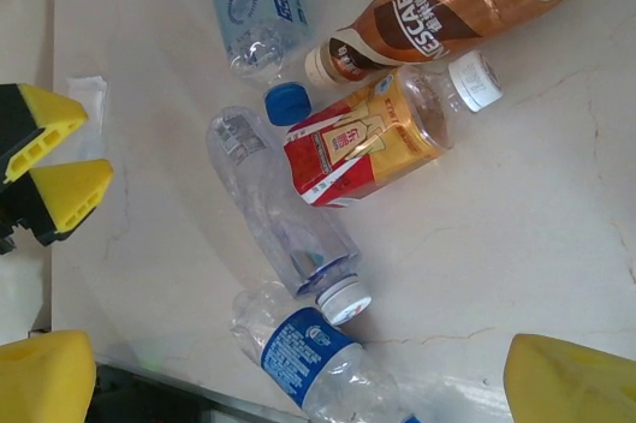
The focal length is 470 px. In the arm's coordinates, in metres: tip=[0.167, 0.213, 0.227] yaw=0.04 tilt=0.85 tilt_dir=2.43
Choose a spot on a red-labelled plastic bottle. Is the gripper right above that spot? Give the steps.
Red-labelled plastic bottle: pixel (357, 139)
Spot straight below the gripper: (550, 273)
Offset right in the image ≈ -0.086 m
Offset up in the image ≈ 0.076 m
Image right, in the arm's axes = (cos(yaw), sin(yaw)) = (cos(0.04), sin(0.04)) = (0.999, 0.040)
Image up, in the arm's axes = (-sin(yaw), cos(yaw)) = (-0.040, 0.999)
Move = offset right × image right + offset up × image up = -0.086 × (0.999, 0.040) + 0.076 × (-0.040, 0.999) = (-0.089, 0.072) m
Target = tip + move = (0.167, 0.213) + (-0.089, 0.072) = (0.078, 0.285) m
Distance to move = √((-0.089)² + 0.072²) = 0.114 m
Lined up (within 0.02 m)? 0.114 ≥ 0.02, so no
